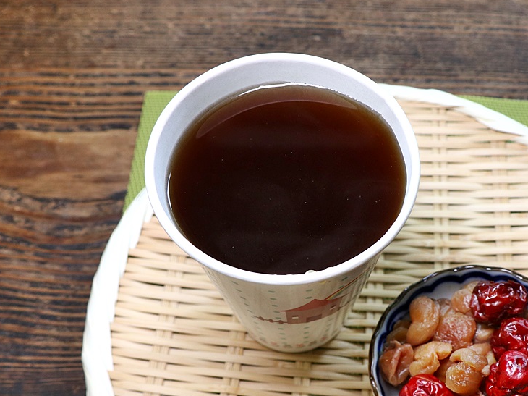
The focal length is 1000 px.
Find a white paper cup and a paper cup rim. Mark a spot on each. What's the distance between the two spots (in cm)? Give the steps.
White paper cup: at (260, 292), depth: about 34.4 cm
Paper cup rim: at (283, 276), depth: about 33.0 cm
Offset in the image plane: about 1.0 cm
Depth offset = 34.4 - 33.0 = 1.4 cm
Distance = sqrt(offset in the image plane^2 + depth offset^2) = sqrt(1.0^2 + 1.4^2) = 1.7 cm
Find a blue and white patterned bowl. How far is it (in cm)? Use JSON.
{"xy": [447, 289], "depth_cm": 40.9}
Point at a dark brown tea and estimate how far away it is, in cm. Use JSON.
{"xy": [286, 180], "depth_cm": 36.4}
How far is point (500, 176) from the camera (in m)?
0.441
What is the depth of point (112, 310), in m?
0.419
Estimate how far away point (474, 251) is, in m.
0.430
